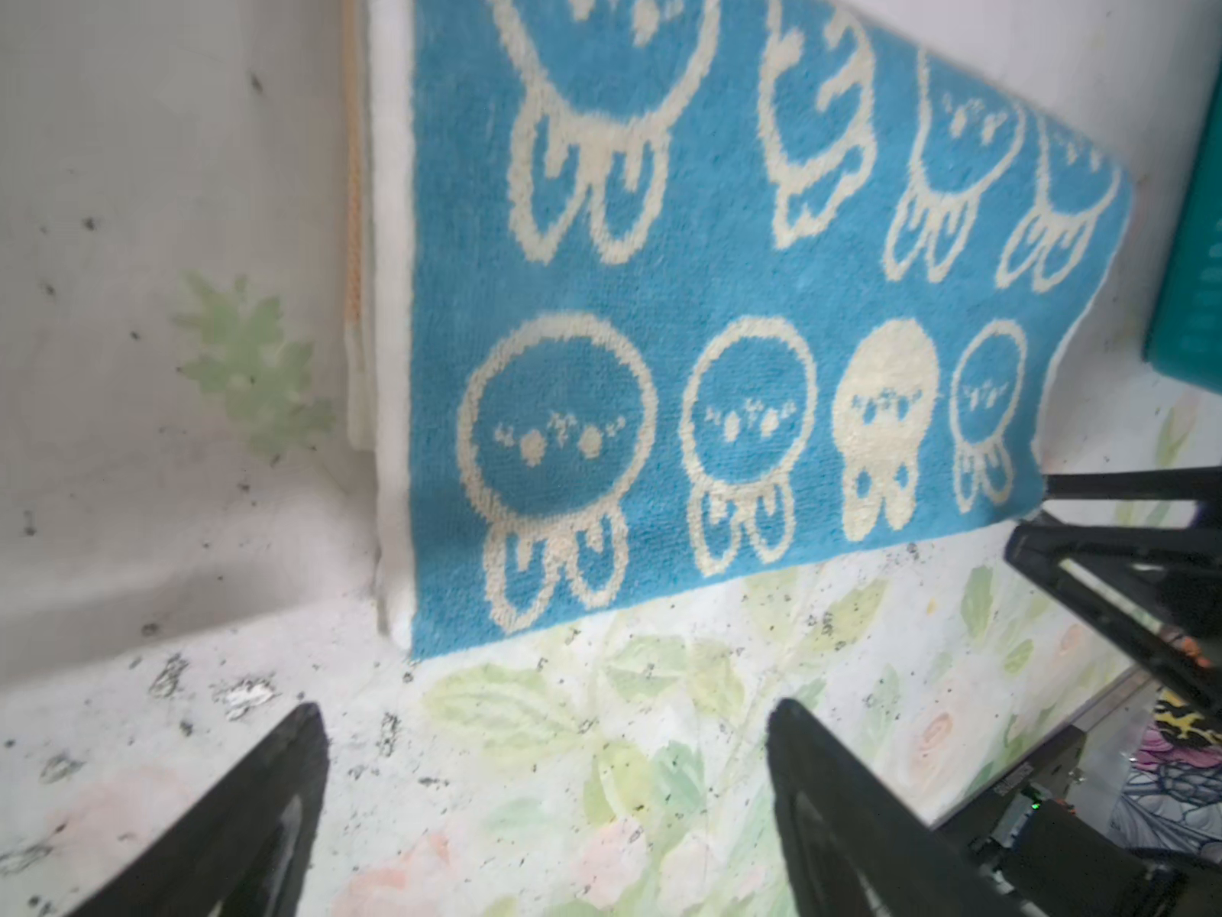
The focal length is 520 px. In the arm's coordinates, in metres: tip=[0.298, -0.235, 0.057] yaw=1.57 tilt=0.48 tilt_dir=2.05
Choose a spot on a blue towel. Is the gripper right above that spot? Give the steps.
Blue towel: at (744, 256)
Spot straight below the gripper: (490, 641)
Offset right in the picture ≈ 0.063 m
Offset up in the picture ≈ 0.082 m
Picture right, in the arm's axes = (cos(yaw), sin(yaw)) = (cos(1.57), sin(1.57)) = (0.001, 1.000)
Picture up, in the arm's axes = (-sin(yaw), cos(yaw)) = (-1.000, 0.001)
Move = offset right × picture right + offset up × picture up = 0.063 × (0.001, 1.000) + 0.082 × (-1.000, 0.001) = (-0.082, 0.063) m
Goal = tip + move = (0.298, -0.235) + (-0.082, 0.063) = (0.216, -0.172) m
Length of the move = √((-0.082)² + 0.063²) = 0.103 m
Lined up (within 0.02 m)? 0.103 ≥ 0.02, so no
